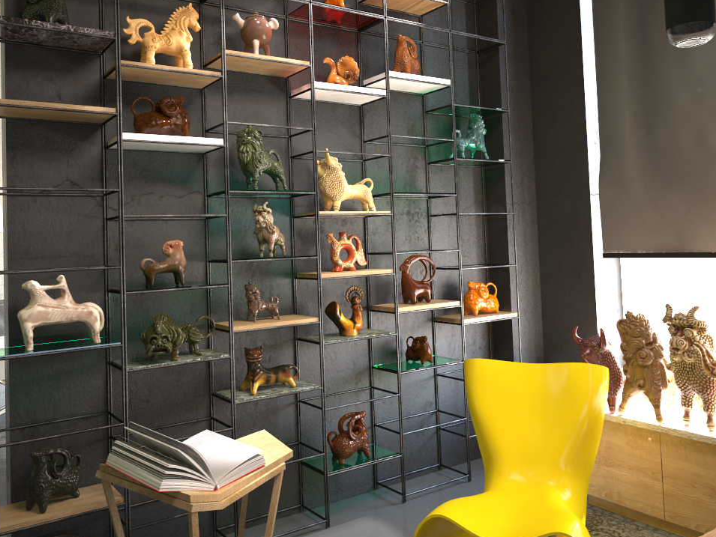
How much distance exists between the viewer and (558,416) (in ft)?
9.66

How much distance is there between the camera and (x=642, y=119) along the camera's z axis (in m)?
3.86

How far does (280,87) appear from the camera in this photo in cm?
362

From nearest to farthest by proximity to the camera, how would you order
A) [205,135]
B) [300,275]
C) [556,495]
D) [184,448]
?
[184,448] < [556,495] < [205,135] < [300,275]

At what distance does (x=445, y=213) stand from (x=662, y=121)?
1.39 metres

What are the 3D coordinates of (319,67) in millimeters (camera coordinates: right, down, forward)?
(-226, -1167, 3760)

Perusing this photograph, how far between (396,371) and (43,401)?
1802mm

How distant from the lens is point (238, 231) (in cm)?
349

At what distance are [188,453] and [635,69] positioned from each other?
10.7ft

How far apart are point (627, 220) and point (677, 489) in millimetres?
1537

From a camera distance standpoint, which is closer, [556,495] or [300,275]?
[556,495]

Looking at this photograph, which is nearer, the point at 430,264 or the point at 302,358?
the point at 302,358

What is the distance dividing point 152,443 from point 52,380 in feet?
2.30

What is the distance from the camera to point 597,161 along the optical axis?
423 centimetres

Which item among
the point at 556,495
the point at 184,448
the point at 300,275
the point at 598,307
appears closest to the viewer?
the point at 184,448

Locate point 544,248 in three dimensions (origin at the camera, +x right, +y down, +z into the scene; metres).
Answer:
(1.27, -0.14, 4.52)

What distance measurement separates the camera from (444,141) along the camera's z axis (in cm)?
431

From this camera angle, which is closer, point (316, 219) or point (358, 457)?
point (316, 219)

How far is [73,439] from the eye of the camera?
3061 mm

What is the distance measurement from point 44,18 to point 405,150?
84.9 inches

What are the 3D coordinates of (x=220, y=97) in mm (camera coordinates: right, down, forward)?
(-721, -897, 3423)

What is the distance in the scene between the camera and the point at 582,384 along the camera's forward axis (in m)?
2.91

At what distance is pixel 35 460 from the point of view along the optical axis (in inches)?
111
